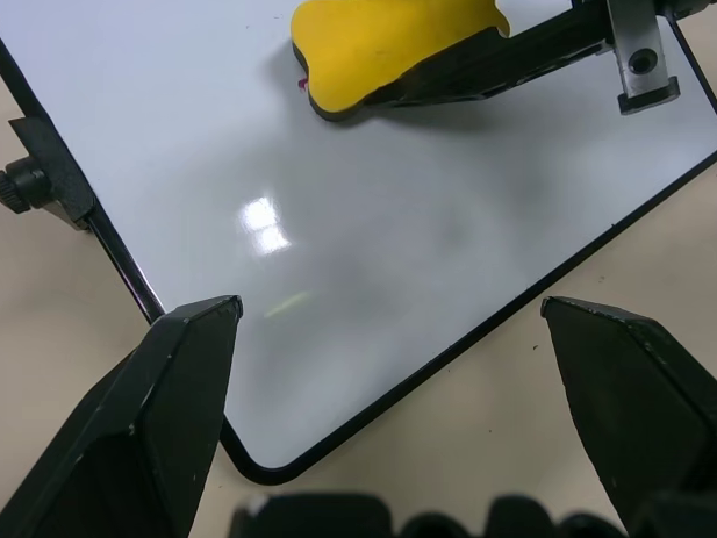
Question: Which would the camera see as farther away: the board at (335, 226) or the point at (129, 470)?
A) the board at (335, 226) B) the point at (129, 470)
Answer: A)

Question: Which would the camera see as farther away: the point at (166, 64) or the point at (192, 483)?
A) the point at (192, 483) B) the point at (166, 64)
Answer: B)

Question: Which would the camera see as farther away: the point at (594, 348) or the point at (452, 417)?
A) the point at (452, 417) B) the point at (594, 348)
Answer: A)

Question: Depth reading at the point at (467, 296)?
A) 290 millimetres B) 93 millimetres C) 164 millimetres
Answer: C)

